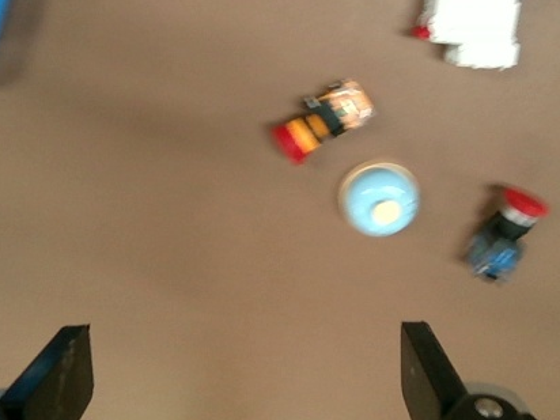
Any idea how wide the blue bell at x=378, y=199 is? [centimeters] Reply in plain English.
A gripper closing on the blue bell at x=378, y=199 needs an opening of about 6.6 cm.
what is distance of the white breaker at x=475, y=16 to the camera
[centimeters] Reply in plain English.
The z-distance from the camera to the white breaker at x=475, y=16 is 39.0 cm.
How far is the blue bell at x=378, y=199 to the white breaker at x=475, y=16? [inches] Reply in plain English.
As the crow flies, the blue bell at x=378, y=199 to the white breaker at x=475, y=16 is 6.2 in.
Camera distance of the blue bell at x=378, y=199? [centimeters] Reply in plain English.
Measured from the camera, the blue bell at x=378, y=199 is 42.7 cm away.
